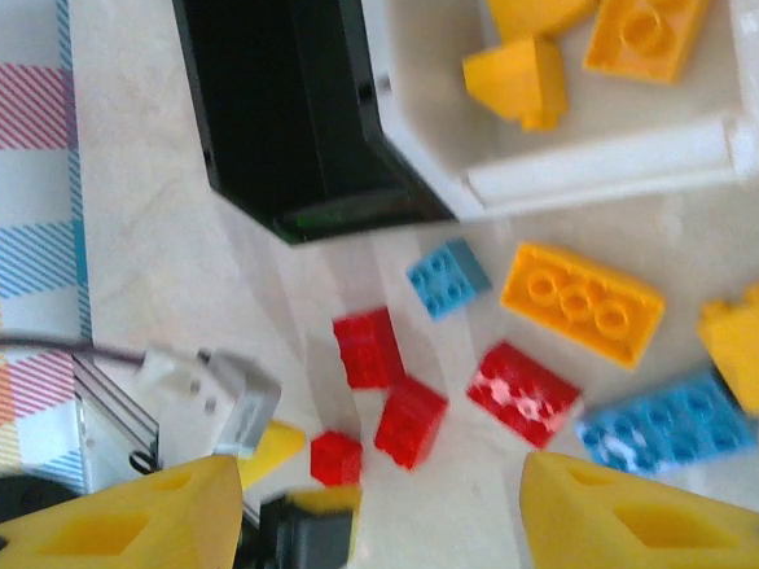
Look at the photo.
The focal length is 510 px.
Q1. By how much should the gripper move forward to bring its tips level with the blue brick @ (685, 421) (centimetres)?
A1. 9.2

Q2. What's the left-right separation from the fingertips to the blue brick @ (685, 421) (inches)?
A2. right by 4.9

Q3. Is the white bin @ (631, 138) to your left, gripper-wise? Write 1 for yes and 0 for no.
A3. 0

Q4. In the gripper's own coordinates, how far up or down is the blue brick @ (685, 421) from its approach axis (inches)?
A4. down by 2.6

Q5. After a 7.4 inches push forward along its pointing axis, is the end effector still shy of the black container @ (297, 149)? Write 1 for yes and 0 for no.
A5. 1

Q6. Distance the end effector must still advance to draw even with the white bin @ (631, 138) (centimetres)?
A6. 11.2

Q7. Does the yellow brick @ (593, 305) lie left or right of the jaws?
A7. right

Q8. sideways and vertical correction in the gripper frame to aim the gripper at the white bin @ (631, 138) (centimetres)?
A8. right by 8.8; up by 4.2

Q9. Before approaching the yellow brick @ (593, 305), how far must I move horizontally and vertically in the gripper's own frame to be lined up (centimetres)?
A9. right by 9.3; down by 3.0

